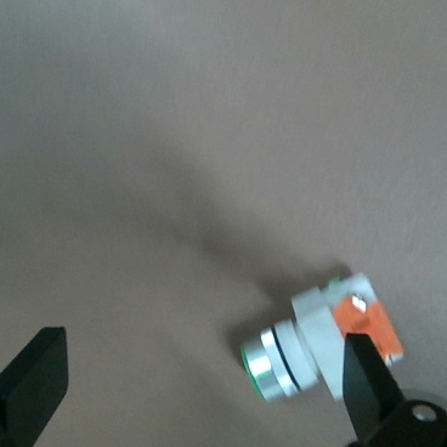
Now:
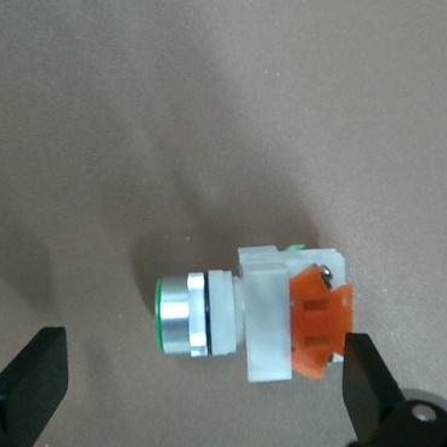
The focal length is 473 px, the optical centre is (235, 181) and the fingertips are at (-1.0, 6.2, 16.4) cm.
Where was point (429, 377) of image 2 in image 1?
out of view
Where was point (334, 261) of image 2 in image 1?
[363, 284]
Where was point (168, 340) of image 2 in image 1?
[264, 389]
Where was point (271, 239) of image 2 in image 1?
[313, 282]
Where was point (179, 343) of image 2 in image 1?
[272, 388]
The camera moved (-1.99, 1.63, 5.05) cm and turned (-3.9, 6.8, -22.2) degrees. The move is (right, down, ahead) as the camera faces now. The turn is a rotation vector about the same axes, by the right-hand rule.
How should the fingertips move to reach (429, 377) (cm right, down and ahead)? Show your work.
Match in image 1: out of view, so can't triangulate
Estimated depth ≈ 18.3 cm
Right of the camera ≈ 7.6 cm
Down from the camera ≈ 7.7 cm
From the fingertips = (right, down, depth) - fingertips = (7.6, 7.7, 18.3) - (-1.0, 6.2, 16.4) = (8.6, 1.5, 1.9) cm
Between the fingers? no
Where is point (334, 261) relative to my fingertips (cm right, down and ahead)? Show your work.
Match in image 1: (363, 284)
Lens distortion: small
With the camera's turn undone = (363, 284) rotated by (3.9, -6.8, 22.2) degrees = (264, 278)
Parallax in x = 264 - 334 = -70 px
Pixels from centre = 264 - 235 = 29 px
Depth = (focal length * move right - pixels from centre * move ahead) / parallax = (473 * (-1.99) - 29 * 5.05) / (-70) = (-941.27 - 146.45) / (-70) = -1087.72 / (-70) = 15.5 cm
Right of the camera = (x - centre x) * depth / focal length = (334 - 235) * 15.5 / 473 = 3.2 cm
Down from the camera = (y - centre y) * depth / focal length = (261 - 181) * 15.5 / 473 = 2.6 cm
From the fingertips = (right, down, depth) - fingertips = (3.2, 2.6, 15.5) - (-1.0, 6.2, 16.4) = (4.2, -3.6, -0.9) cm
Between the fingers? no
